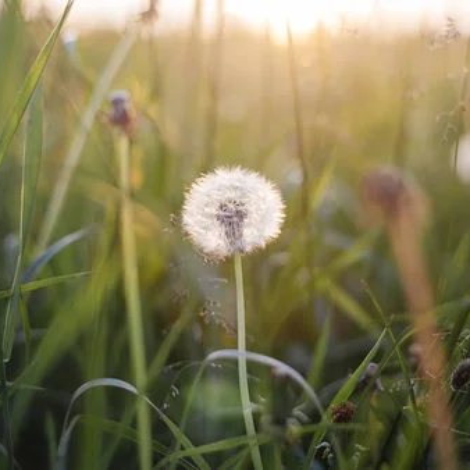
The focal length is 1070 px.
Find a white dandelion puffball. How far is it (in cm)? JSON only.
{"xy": [232, 213], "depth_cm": 49.4}
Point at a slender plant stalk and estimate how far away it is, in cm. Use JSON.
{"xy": [302, 168], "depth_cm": 62.1}
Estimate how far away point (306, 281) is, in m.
0.672
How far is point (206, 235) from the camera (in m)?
0.491
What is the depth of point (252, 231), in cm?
49.1
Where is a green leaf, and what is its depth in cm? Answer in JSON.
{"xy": [25, 216], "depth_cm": 47.5}
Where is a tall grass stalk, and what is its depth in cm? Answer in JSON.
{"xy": [84, 135], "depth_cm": 58.2}
